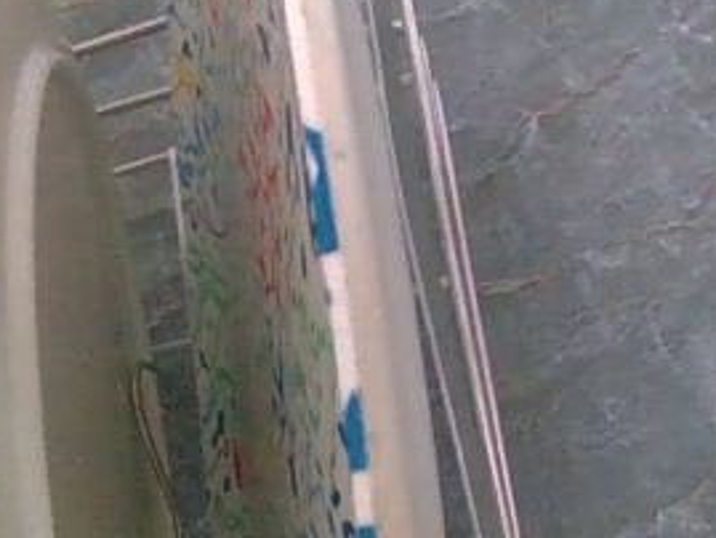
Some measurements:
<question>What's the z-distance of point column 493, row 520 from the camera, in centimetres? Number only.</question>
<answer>30.2</answer>
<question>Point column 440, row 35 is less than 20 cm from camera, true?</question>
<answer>No</answer>
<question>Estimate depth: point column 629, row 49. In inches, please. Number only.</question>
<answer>12.3</answer>
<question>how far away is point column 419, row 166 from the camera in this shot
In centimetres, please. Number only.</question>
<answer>32.8</answer>
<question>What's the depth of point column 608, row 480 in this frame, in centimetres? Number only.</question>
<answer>29.3</answer>
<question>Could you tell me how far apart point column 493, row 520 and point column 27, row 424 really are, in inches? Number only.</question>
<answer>7.9</answer>
